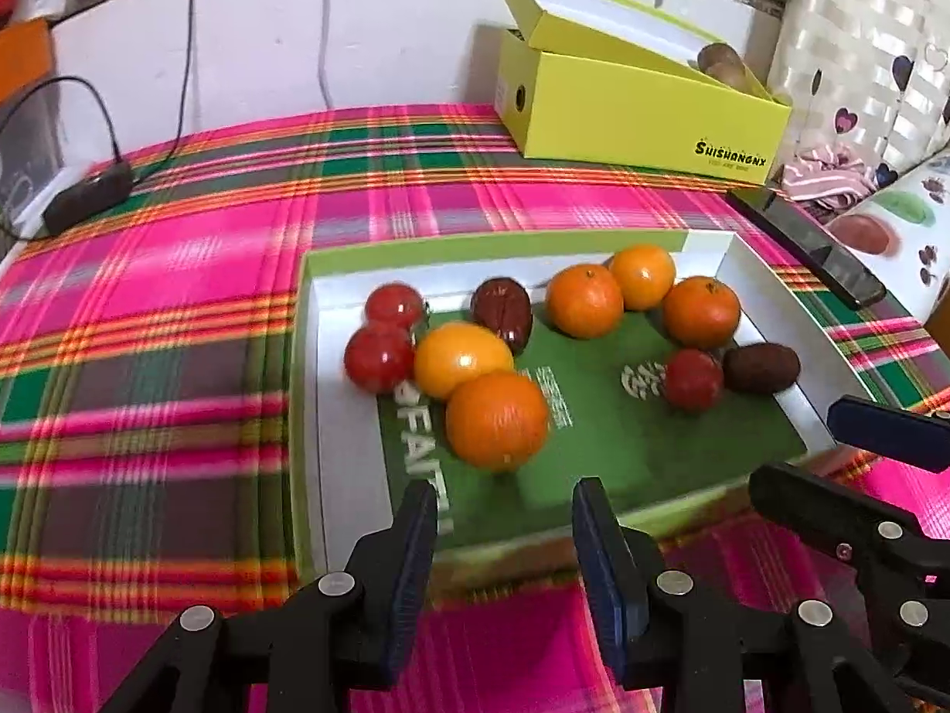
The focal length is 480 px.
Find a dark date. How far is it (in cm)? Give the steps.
Pixel: (501, 309)
Edges: (477, 287), (531, 330)
Size in the image = sqrt((531 - 477)^2 + (330 - 287)^2) = 69 px
Physical size ≈ 3.1 cm
Distance = focal length * physical size / size in the image = 480 * 3.1 / 69 = 21.6 cm
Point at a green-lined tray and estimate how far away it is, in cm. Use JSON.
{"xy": [666, 489], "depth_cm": 17.7}
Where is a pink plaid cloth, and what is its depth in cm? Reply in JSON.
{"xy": [116, 339], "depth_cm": 19.7}
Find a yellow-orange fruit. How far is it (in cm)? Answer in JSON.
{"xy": [463, 359], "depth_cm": 17.5}
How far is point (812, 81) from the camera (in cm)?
48.5
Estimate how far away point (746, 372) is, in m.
0.205
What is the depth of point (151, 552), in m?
0.133
